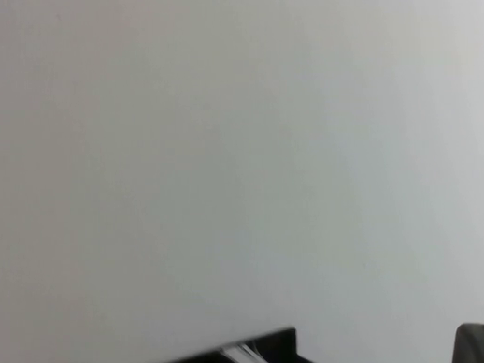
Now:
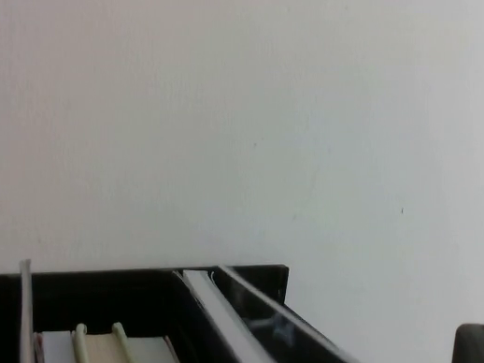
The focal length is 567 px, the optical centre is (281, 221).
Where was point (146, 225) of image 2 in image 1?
[193, 319]
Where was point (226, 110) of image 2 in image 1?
[231, 221]
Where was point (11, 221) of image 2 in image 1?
[102, 342]
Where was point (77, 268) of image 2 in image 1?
out of view
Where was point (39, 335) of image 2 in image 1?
out of view
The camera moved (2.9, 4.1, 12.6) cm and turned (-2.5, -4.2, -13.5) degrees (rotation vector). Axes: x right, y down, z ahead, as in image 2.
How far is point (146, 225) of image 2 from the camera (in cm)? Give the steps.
Match in image 1: (193, 319)
Lens distortion: small
Without the rotation = (193, 319) rotated by (2.5, 4.2, 13.5) degrees = (218, 275)
Disparity in x = 218 - 146 = 72 px
Pixels from centre = 218 - 281 = -63 px
Depth = (focal length * move right - pixels from centre * move ahead) / disparity = (567 * 2.9 - (-63) * 12.6) / 72 = (1644.3 - (-793.8)) / 72 = 2438.1 / 72 = 33.9 cm
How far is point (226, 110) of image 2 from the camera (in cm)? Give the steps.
Match in image 1: (231, 221)
Lens distortion: small
Without the rotation = (231, 221) rotated by (2.5, 4.2, 13.5) degrees = (277, 190)
Disparity in y = 190 - 110 = 80 px
Pixels from centre = 190 - 221 = -31 px
Depth = (focal length * move down - pixels from centre * move ahead) / disparity = (567 * 4.1 - (-31) * 12.6) / 80 = (2324.7 - (-390.6)) / 80 = 2715.3 / 80 = 33.9 cm
